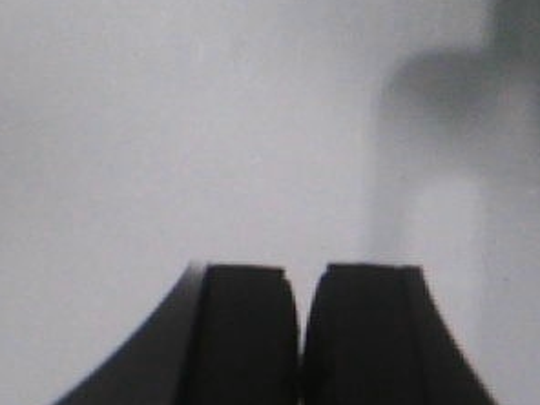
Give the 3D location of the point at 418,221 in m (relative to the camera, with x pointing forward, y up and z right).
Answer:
(0.323, -0.007, 0.054)

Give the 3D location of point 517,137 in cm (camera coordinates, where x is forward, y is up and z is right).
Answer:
(33.0, 2.4, 9.2)

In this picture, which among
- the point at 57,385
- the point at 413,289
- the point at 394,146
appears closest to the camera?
the point at 413,289

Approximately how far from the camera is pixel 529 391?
0.318 metres

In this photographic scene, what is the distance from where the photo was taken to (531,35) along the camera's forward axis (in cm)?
33.6

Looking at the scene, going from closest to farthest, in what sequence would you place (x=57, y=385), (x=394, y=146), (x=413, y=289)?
(x=413, y=289), (x=57, y=385), (x=394, y=146)

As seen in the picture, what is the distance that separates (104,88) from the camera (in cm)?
32.0

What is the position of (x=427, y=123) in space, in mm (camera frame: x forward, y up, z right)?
(328, 29, 59)

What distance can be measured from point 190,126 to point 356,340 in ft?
0.752

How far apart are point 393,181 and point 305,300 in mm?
53

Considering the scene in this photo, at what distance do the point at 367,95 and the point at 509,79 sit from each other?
0.056m

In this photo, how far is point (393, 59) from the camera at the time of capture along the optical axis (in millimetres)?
331

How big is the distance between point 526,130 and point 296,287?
0.104 m

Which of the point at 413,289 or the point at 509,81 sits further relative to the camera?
the point at 509,81

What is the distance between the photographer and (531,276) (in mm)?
323

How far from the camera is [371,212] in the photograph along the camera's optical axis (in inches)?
12.68

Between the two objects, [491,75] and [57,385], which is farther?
[491,75]

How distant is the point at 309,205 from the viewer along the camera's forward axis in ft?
1.052

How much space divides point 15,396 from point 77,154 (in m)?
0.082

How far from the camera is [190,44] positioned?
32.5 centimetres

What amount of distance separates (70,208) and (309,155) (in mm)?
86

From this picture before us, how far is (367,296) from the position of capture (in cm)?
10.9

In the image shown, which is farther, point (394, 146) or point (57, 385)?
point (394, 146)
